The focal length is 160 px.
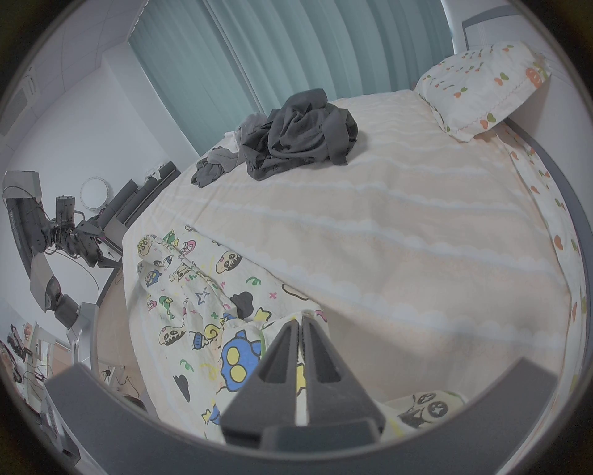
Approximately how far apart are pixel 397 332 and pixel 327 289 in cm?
7.4

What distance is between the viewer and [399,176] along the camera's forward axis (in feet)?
0.685

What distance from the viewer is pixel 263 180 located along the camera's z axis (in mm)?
356

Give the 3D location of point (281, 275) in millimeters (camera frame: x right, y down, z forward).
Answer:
(-17, 43, 180)

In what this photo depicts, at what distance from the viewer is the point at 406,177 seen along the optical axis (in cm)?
20.3

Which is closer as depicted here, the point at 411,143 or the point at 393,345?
the point at 393,345

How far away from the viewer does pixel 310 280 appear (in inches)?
6.42

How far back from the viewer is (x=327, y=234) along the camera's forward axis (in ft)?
0.627

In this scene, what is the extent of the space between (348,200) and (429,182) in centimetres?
12.6

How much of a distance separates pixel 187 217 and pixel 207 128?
2162 millimetres

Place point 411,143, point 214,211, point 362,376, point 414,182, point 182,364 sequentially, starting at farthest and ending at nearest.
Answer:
point 214,211 → point 411,143 → point 414,182 → point 182,364 → point 362,376

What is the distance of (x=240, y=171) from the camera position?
46.8 cm

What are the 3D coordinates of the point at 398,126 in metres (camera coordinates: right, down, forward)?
(0.257, -0.280, 0.308)

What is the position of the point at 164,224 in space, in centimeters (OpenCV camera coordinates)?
(-47.3, -5.0, 47.4)

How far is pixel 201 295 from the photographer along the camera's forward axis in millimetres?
179

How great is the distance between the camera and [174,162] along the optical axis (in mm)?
2075

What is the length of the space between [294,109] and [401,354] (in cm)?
40.7

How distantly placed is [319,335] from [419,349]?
97 mm

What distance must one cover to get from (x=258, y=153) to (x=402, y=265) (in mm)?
365

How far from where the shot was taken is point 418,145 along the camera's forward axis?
24.1 centimetres

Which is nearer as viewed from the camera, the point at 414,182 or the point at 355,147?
the point at 414,182

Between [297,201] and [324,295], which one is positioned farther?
[297,201]

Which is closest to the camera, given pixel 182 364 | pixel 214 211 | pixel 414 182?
pixel 182 364
